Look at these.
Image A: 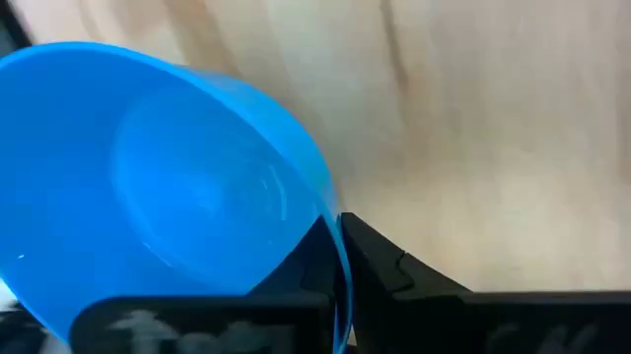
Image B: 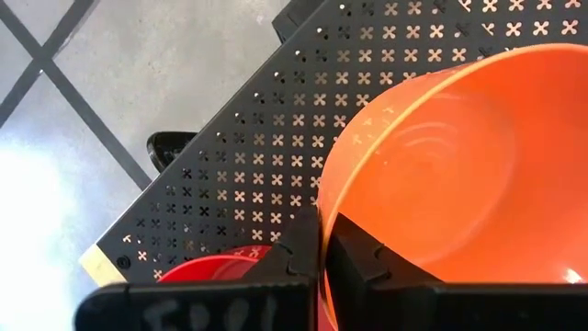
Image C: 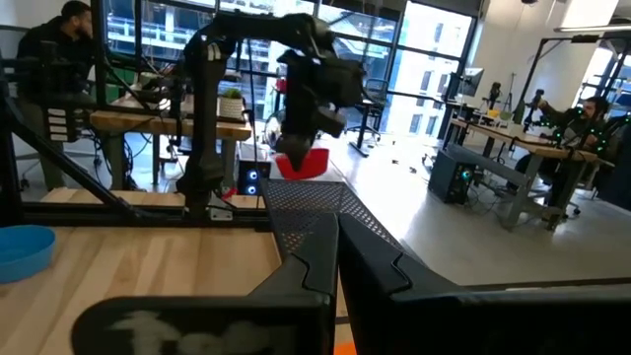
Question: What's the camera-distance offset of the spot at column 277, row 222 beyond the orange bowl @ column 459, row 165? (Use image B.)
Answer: Something like 3.4 cm.

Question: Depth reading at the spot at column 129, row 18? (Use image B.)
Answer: The spot at column 129, row 18 sits about 124.0 cm away.

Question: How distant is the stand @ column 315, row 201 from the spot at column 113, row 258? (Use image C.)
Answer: Roughly 41.1 cm in a straight line.

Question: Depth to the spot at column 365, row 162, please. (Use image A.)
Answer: It's roughly 11.9 cm from the lens.

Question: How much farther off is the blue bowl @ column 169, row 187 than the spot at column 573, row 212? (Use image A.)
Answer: My estimate is 4.1 cm.

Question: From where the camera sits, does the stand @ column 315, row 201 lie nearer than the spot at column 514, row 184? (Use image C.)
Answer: Yes.

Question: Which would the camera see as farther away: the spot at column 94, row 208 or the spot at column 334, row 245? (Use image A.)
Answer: It's the spot at column 94, row 208.

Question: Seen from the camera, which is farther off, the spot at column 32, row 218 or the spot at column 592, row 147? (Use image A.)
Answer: My answer is the spot at column 32, row 218.

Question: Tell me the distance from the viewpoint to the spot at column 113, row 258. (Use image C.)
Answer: Estimated at 61.3 cm.

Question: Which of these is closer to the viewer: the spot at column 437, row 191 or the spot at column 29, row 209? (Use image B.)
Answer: Looks like the spot at column 437, row 191.

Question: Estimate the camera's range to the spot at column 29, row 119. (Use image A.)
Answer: Depth: 10.0 cm.

